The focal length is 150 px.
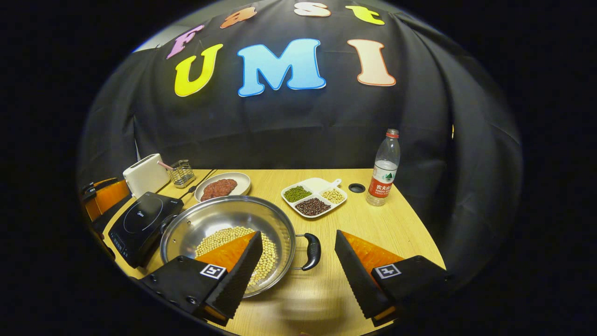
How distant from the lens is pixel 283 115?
0.56m

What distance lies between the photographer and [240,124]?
0.59 m

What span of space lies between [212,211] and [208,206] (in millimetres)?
17

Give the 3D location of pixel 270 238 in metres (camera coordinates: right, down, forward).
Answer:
(-0.060, 0.156, 0.279)

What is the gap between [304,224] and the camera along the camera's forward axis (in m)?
0.34

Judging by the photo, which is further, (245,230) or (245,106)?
(245,106)

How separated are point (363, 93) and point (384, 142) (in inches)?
12.49

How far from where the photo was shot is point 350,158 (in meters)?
0.61

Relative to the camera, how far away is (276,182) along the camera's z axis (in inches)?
21.14

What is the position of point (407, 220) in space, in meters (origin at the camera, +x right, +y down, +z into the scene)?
(0.283, 0.143, 0.297)

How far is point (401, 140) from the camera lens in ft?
1.72

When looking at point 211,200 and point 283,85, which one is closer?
point 211,200

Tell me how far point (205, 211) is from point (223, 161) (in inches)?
17.58

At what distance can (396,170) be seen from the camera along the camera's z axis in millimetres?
317

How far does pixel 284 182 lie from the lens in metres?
0.53

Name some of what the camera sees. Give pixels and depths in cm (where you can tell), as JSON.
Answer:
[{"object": "steel pot", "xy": [228, 233], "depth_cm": 29.5}, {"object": "toaster", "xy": [144, 175]}, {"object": "plate", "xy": [242, 184], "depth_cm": 51.0}, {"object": "induction cooktop", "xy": [140, 224]}, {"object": "table", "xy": [382, 233], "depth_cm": 27.8}, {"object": "divided dish", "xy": [315, 198], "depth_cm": 41.7}]

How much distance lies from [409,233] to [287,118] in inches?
23.50

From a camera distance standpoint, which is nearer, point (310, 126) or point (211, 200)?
point (211, 200)
